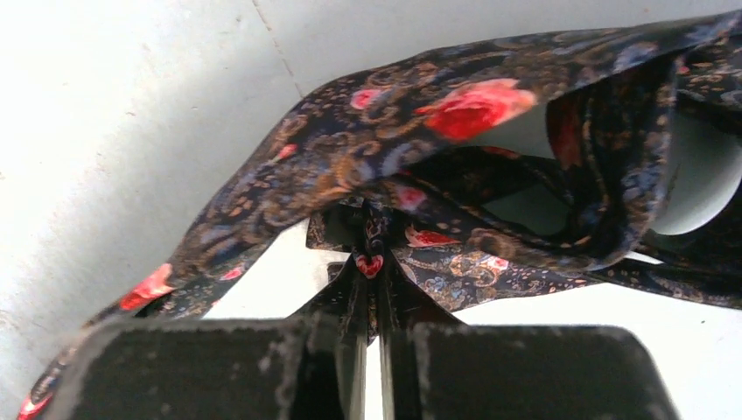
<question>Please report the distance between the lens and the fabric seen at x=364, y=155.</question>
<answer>9 centimeters</answer>
